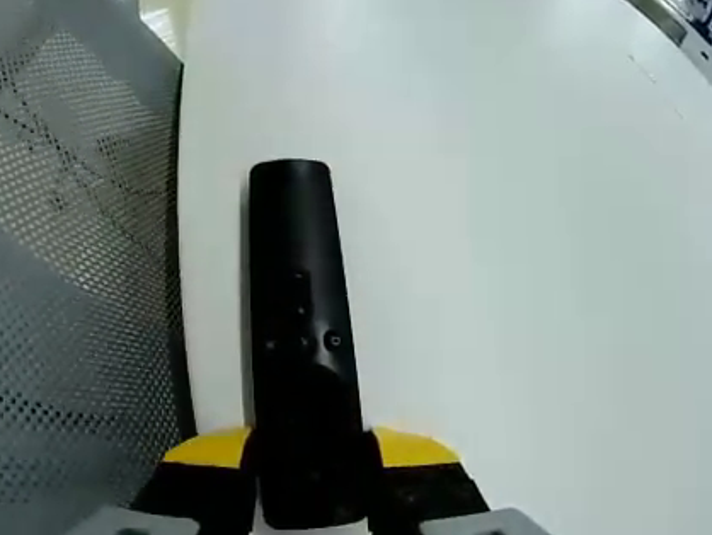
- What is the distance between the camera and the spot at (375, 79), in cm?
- 21.4 centimeters.
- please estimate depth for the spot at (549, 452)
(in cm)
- Looks like 12.9 centimeters.
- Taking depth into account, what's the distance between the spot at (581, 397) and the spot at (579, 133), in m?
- 0.191 meters
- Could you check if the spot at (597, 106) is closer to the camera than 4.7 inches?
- No
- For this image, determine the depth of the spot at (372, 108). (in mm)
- Depth: 201 millimeters.
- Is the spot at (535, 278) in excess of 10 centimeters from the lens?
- Yes
